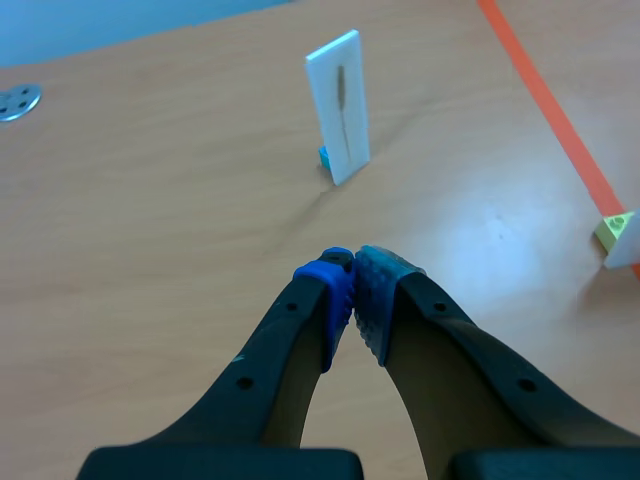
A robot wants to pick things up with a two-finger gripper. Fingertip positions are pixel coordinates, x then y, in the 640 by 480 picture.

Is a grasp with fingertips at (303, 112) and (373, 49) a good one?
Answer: Yes

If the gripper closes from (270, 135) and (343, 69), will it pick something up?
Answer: No

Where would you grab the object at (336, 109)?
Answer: [[295, 107], [376, 51]]

